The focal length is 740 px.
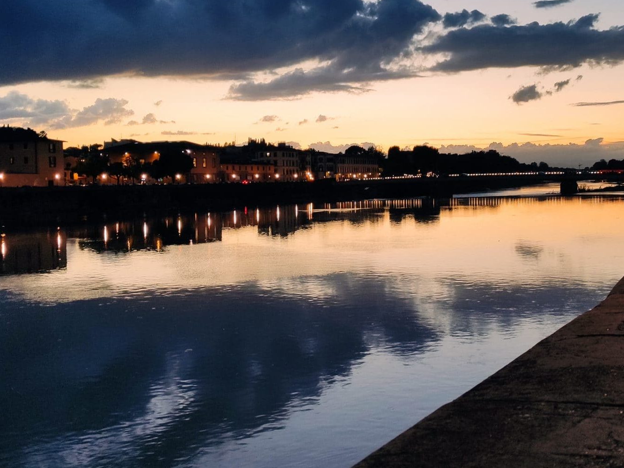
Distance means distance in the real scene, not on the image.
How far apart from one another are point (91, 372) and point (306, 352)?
4.42m

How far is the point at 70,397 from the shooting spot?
12.6 meters

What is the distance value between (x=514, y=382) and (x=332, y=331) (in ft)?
38.1

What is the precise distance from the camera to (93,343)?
1691 cm

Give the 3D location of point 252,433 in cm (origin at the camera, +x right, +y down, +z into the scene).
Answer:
(-87, 288, 1078)

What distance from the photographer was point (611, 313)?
369 inches

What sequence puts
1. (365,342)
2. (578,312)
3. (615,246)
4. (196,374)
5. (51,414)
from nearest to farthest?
(51,414) → (196,374) → (365,342) → (578,312) → (615,246)

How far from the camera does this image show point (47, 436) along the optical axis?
10.7 meters

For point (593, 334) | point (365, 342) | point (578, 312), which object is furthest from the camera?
point (578, 312)

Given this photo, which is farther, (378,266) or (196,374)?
(378,266)

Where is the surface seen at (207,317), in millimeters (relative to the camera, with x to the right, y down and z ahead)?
(-2846, 2266, 20084)

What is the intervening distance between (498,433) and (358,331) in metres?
12.8

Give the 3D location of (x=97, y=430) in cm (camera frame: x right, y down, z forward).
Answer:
(-318, 292, 1093)

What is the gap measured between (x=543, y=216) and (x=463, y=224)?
16.6 metres

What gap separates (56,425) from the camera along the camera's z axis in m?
11.2

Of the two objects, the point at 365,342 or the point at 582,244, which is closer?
the point at 365,342

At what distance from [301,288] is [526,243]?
67.1 ft

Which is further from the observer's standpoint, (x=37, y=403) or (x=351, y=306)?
(x=351, y=306)

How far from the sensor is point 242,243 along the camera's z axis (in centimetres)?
4546

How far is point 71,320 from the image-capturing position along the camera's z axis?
19985mm

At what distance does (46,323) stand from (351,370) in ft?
31.8

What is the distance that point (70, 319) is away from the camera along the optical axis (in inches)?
793

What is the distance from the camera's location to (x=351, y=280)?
2734 cm
